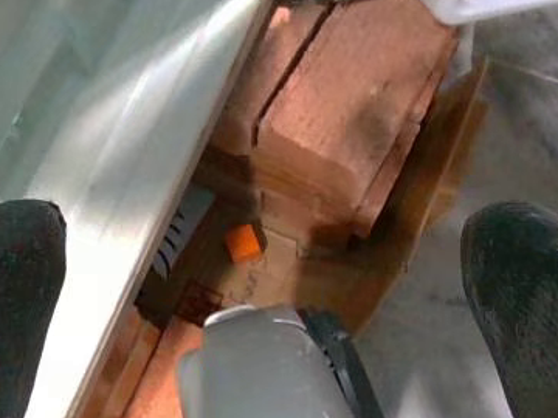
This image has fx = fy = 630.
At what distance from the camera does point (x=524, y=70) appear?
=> 717 mm
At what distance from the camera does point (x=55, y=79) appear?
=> 388 mm
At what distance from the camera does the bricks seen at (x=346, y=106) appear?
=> 473 mm
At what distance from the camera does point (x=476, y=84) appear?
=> 654 mm
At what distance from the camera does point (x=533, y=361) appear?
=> 85 mm
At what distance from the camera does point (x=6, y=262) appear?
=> 75 mm
